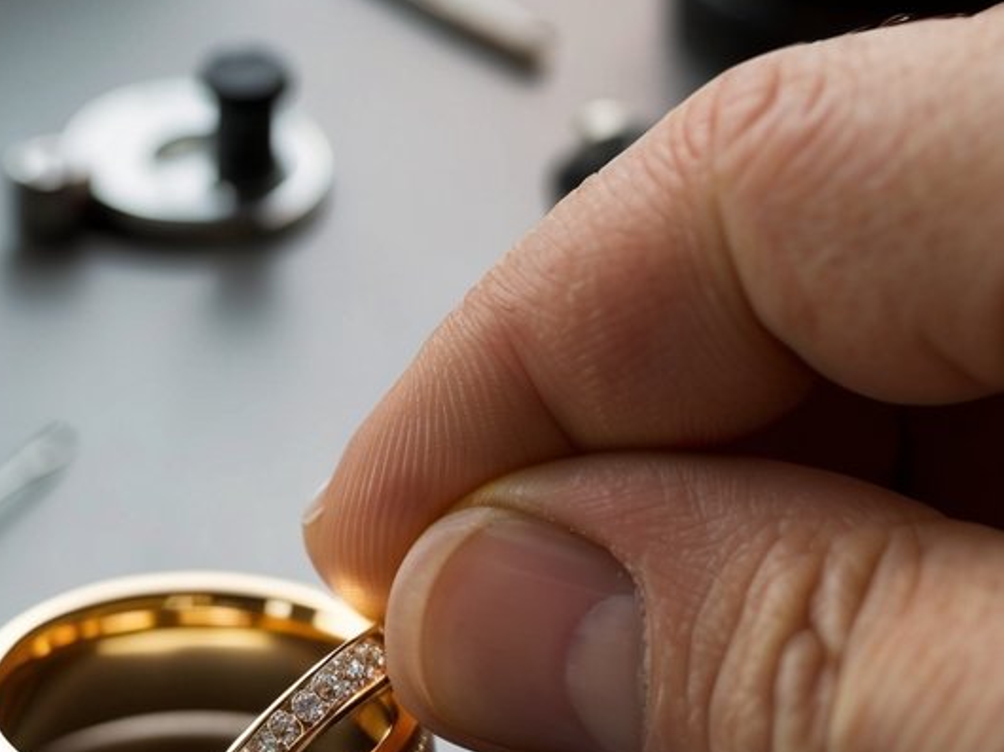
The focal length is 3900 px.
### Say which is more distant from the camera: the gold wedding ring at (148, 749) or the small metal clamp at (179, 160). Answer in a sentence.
That's the small metal clamp.

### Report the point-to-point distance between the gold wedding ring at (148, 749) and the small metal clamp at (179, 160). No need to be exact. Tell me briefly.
Straight line: 6 cm.

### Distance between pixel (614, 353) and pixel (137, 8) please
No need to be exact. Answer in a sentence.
They're about 9 cm apart.

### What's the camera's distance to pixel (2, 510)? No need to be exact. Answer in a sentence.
It's roughly 23 cm from the lens.

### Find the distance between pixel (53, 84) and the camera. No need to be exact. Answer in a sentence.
It's about 27 cm away.

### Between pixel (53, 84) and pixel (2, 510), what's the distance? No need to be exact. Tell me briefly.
Just about 5 cm.

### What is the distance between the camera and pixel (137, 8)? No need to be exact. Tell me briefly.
Approximately 28 cm.

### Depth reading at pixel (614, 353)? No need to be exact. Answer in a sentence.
Its depth is about 20 cm.

